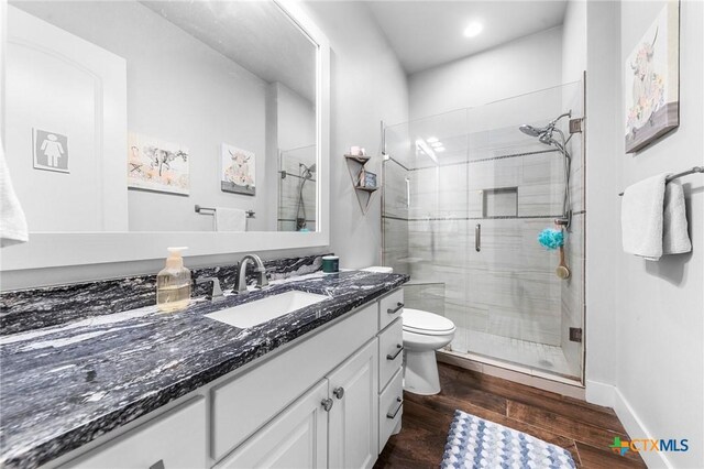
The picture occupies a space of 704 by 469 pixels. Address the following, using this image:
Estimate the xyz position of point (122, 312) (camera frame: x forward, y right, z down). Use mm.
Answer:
(837, -688, 232)

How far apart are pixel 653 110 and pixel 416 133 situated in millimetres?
1844

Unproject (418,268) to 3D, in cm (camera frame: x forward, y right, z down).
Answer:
(281, 67, 34)

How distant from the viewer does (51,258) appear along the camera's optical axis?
720mm

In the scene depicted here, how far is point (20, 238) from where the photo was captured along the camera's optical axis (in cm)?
48

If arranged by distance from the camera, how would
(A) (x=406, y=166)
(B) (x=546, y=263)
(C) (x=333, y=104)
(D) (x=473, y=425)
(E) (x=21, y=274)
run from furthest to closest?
1. (A) (x=406, y=166)
2. (B) (x=546, y=263)
3. (C) (x=333, y=104)
4. (D) (x=473, y=425)
5. (E) (x=21, y=274)

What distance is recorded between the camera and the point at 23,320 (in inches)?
26.7

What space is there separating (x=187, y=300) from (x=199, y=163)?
511 millimetres

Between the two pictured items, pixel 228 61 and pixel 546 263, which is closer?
pixel 228 61

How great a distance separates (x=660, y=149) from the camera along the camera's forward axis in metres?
1.18

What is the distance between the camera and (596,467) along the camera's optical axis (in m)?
1.27

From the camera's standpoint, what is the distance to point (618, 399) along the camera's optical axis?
5.25ft

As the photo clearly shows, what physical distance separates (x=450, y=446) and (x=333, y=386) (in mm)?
920

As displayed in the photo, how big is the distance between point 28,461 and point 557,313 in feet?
9.45

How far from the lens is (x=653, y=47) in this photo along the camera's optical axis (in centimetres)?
118

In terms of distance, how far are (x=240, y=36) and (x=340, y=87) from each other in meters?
0.80

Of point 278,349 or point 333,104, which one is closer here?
point 278,349

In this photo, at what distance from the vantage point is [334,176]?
184 cm

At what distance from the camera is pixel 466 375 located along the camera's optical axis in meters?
2.06

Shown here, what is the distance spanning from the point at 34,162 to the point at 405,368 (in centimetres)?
195

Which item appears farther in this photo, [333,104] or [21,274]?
[333,104]

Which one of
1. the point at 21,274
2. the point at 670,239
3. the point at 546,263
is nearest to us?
the point at 21,274

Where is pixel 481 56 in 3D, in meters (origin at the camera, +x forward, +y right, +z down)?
(2.79, 1.29, -1.78)
